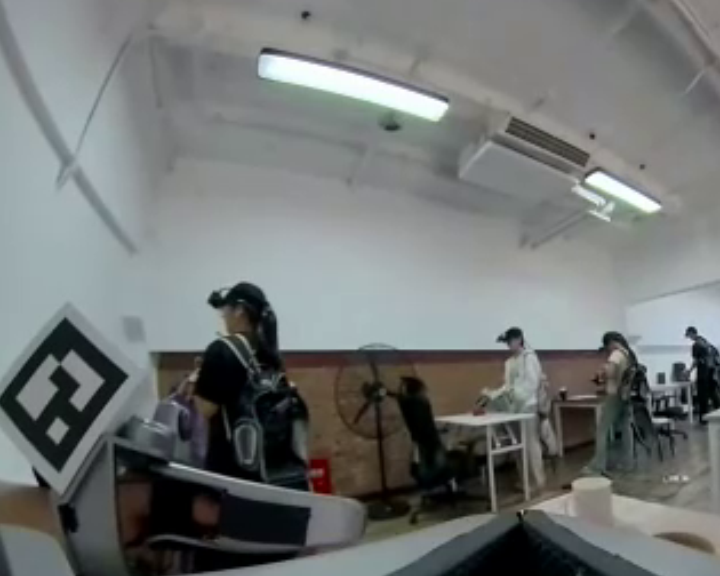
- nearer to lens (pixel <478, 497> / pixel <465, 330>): Pixel <478, 497>
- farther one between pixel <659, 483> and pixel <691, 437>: Pixel <691, 437>
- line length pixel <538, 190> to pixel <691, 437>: 3.63 metres
